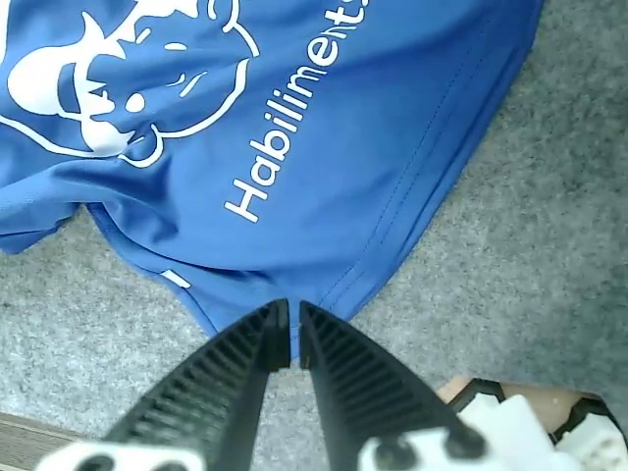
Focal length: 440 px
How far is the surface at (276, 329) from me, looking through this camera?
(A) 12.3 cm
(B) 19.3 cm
A

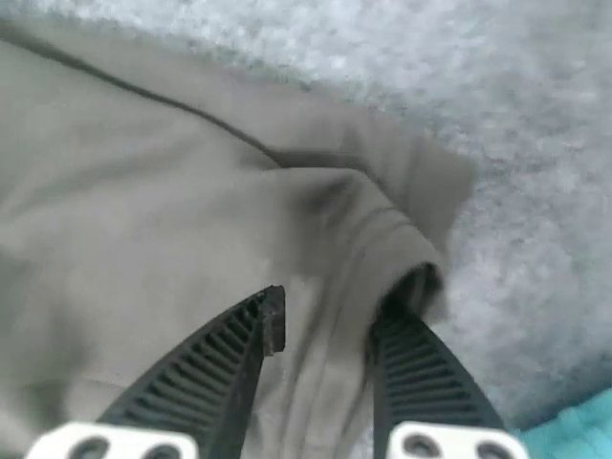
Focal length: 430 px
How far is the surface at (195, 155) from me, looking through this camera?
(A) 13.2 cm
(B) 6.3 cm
A

